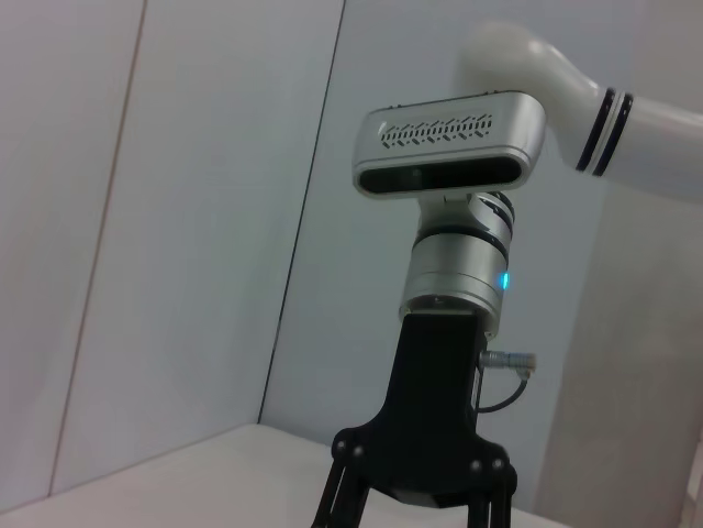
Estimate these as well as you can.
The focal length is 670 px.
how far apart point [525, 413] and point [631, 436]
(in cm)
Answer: 98.6 cm
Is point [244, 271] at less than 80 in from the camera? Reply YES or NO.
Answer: YES
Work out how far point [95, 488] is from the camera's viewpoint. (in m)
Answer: 0.633 m
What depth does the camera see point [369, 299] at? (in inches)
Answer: 37.8 in
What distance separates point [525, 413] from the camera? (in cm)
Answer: 91.0 cm
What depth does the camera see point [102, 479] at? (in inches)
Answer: 25.9 in
